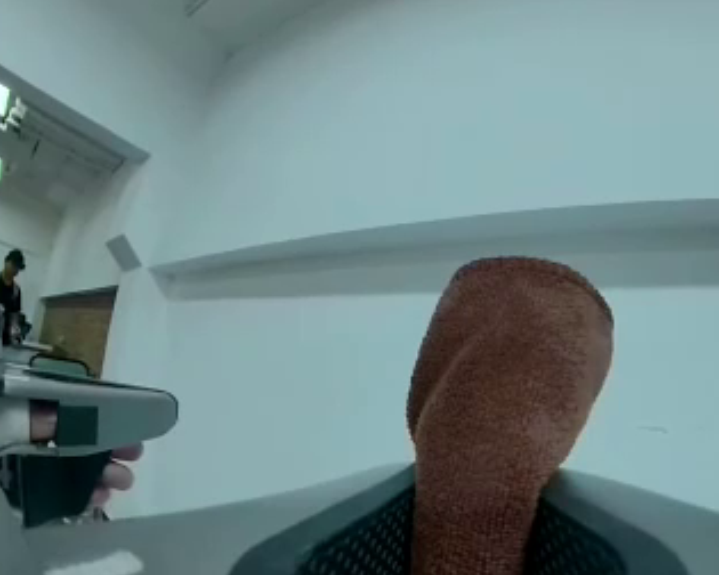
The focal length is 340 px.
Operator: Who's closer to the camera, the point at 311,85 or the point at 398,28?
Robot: the point at 398,28
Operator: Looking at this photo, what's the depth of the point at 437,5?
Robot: 111.0 centimetres
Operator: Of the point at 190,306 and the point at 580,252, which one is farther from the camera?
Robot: the point at 190,306
